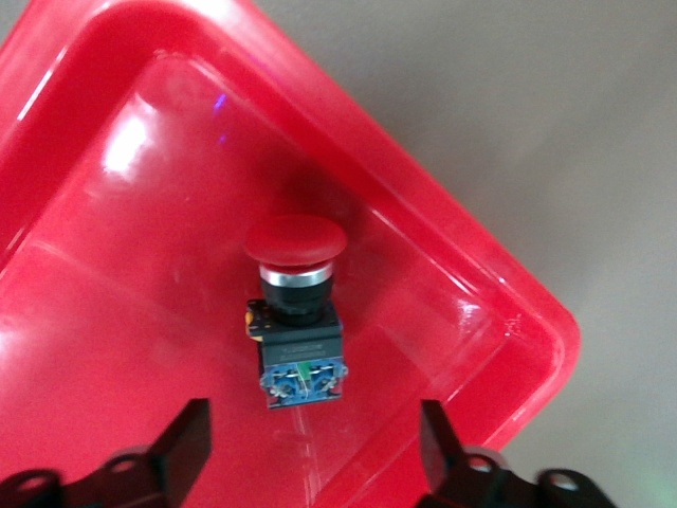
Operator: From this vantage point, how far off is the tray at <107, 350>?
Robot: roughly 0.18 m
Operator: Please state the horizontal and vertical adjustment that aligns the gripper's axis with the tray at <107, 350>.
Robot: 0.09 m left / 0.02 m up
